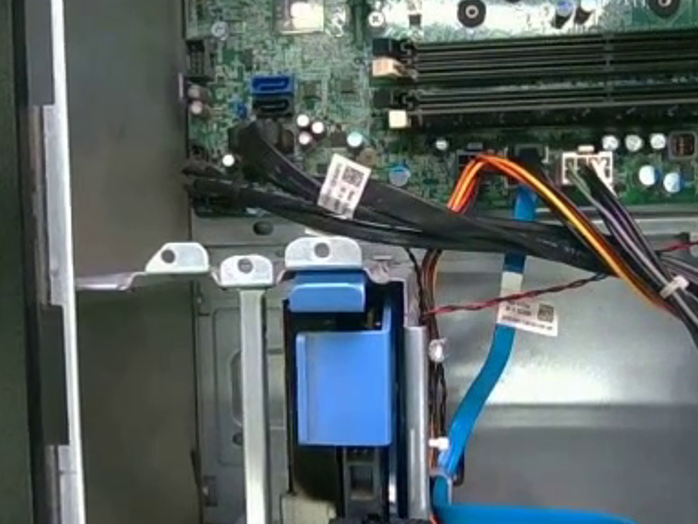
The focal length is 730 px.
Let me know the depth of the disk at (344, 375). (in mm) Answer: 165
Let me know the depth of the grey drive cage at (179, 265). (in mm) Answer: 167
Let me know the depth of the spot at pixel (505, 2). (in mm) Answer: 296
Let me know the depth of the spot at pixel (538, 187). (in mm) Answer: 253
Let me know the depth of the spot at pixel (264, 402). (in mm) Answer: 171
